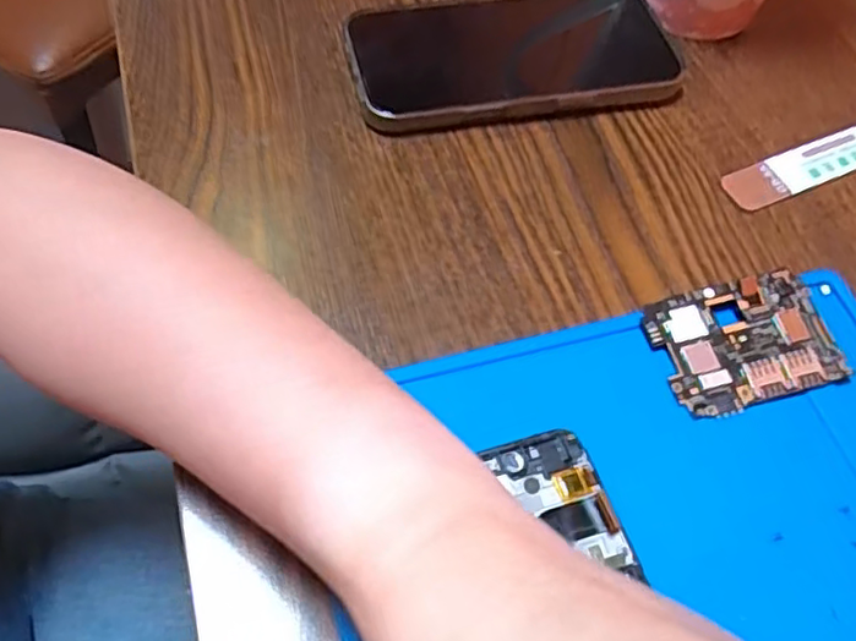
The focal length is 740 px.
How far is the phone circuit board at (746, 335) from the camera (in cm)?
27.5
